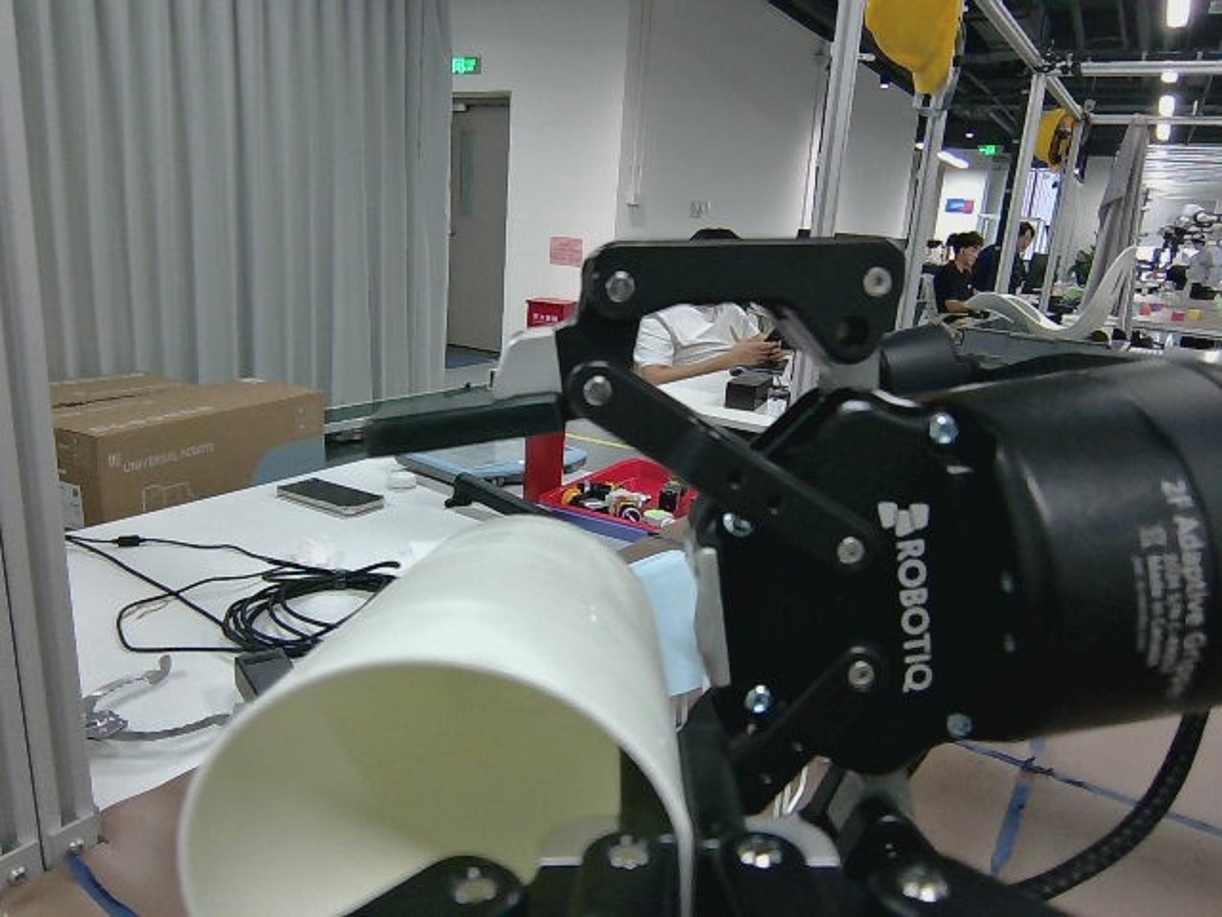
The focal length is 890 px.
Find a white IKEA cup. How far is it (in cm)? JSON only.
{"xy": [461, 721], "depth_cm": 18.8}
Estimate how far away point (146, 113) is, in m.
3.38
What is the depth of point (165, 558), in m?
1.12
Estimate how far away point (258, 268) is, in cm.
389.3
